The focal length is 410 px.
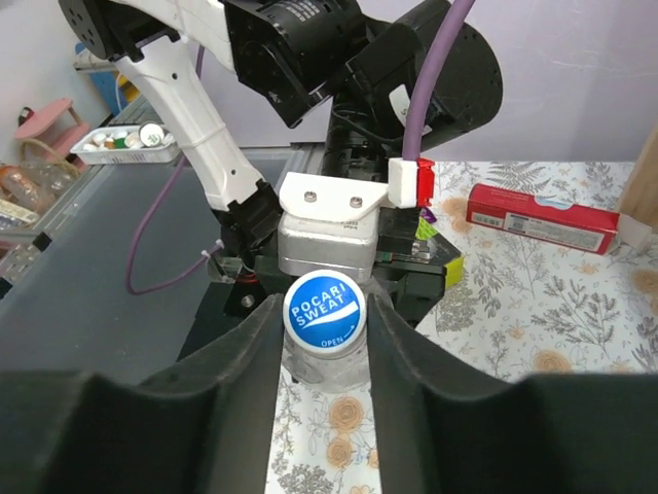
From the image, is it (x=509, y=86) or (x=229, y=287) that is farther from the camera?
(x=509, y=86)

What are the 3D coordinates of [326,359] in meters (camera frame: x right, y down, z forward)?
(-0.001, 0.037, 0.140)

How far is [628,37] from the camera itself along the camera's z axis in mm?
568

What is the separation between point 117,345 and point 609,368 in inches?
24.69

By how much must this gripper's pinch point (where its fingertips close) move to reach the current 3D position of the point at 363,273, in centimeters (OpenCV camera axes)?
(1.6, -1.0, 2.2)

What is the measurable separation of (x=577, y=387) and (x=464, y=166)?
723 mm

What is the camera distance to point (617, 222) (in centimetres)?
51.9

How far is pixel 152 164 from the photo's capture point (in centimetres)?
88.7

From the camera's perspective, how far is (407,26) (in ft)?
0.653

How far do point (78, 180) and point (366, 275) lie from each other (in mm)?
944

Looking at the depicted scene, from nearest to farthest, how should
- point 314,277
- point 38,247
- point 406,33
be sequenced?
1. point 314,277
2. point 406,33
3. point 38,247

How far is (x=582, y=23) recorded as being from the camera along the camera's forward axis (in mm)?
566

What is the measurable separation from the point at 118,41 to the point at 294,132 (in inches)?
17.60

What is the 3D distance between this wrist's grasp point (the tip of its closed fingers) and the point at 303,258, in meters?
0.028

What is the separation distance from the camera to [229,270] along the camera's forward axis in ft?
2.058

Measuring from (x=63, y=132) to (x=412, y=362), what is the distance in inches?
111.42

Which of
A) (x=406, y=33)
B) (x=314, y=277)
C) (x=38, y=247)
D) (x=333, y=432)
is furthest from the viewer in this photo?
(x=38, y=247)

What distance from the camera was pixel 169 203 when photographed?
780mm

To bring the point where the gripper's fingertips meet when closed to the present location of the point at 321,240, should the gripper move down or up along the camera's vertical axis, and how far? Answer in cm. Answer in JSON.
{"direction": "up", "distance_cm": 2.4}

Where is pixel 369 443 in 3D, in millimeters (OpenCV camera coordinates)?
(43, 205, 431)

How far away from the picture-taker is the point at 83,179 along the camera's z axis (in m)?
0.899

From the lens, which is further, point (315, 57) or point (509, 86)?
point (509, 86)

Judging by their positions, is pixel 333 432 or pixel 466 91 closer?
pixel 466 91

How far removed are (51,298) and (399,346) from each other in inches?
29.30

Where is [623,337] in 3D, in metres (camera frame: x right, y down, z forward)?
(0.339, 0.098, 0.460)

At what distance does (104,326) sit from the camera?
60.4 centimetres

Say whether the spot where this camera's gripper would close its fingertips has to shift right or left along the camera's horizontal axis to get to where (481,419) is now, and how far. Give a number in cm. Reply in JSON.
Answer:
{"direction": "right", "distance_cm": 1.9}
